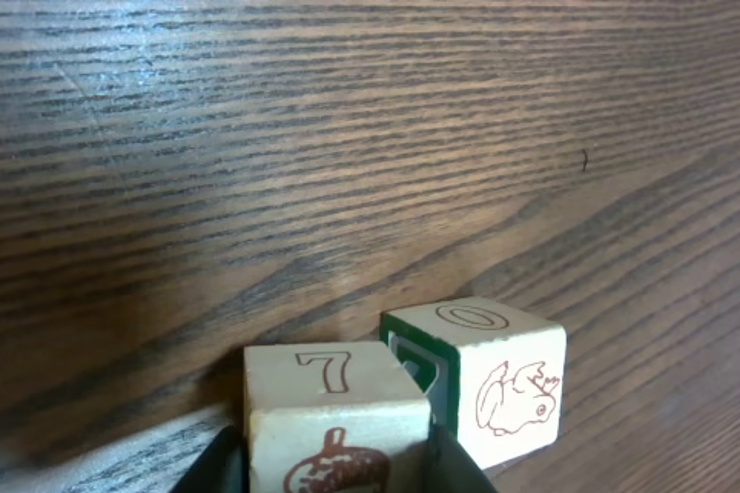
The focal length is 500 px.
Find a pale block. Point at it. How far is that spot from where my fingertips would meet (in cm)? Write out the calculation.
Where the fingertips would meet: pixel (319, 454), depth ≈ 9.5 cm
Pale block: pixel (335, 401), depth ≈ 8.5 cm
Ahead = object depth − fingertip depth = 8.5 − 9.5 = -1.0 cm
Right of the fingertips ≈ 0.3 cm
Down from the fingertips ≈ -1.3 cm
Distance = √(ahead² + right² + down²) = √((-1.0)² + 0.3² + (-1.3)²) = 1.7 cm
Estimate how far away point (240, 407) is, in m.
0.11
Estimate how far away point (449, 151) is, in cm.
12.4
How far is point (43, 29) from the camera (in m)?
0.08
